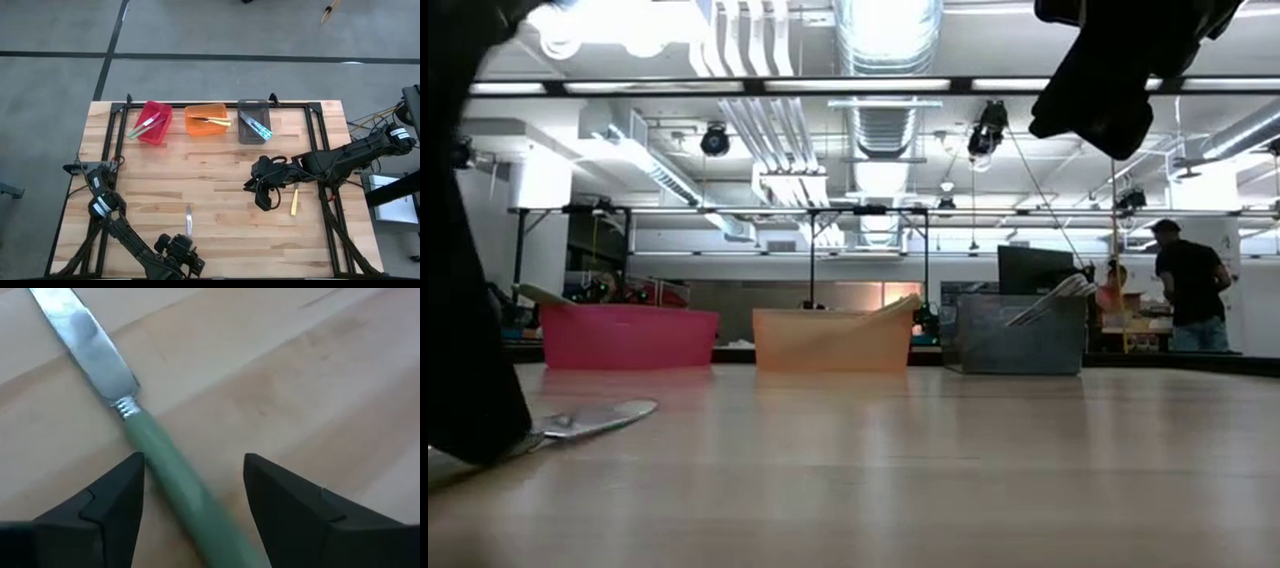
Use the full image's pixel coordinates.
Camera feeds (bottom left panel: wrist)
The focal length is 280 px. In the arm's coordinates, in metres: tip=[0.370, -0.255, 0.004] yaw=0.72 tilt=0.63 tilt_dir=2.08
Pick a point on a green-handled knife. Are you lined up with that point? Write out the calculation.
Green-handled knife: pixel (151, 442)
Spot straight below the gripper: (192, 465)
Offset right in the picture ≈ -0.017 m
Offset up in the picture ≈ 0.010 m
Picture right, in the arm's axes = (cos(yaw), sin(yaw)) = (cos(0.72), sin(0.72)) = (0.752, 0.659)
Picture up, in the arm's axes = (-sin(yaw), cos(yaw)) = (-0.659, 0.752)
Move = offset right × picture right + offset up × picture up = -0.017 × (0.752, 0.659) + 0.010 × (-0.659, 0.752) = (-0.019, -0.004) m
Target = tip + move = (0.370, -0.255) + (-0.019, -0.004) = (0.351, -0.259) m
Length of the move = √((-0.019)² + (-0.004)²) = 0.019 m
Lined up (within 0.02 m)? 0.019 < 0.02, so yes
